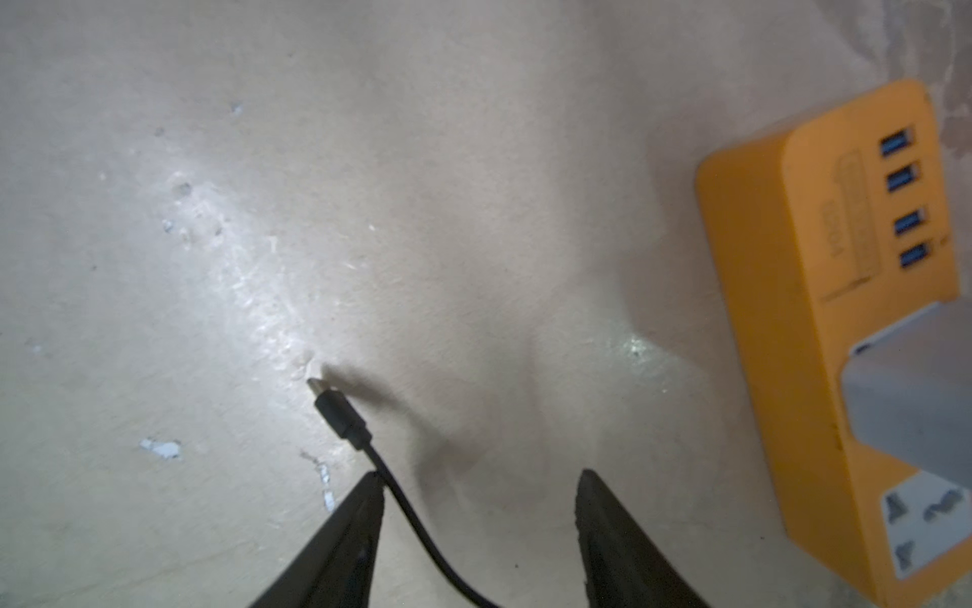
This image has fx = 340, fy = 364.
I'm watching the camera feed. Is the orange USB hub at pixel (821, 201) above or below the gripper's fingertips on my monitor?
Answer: Above.
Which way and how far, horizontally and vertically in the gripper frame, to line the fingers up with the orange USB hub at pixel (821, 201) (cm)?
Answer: Right 9.6 centimetres, then up 6.8 centimetres.
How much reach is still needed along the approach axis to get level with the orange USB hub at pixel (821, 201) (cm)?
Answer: 3.7 centimetres.
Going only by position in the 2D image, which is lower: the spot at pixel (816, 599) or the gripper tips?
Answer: The spot at pixel (816, 599).
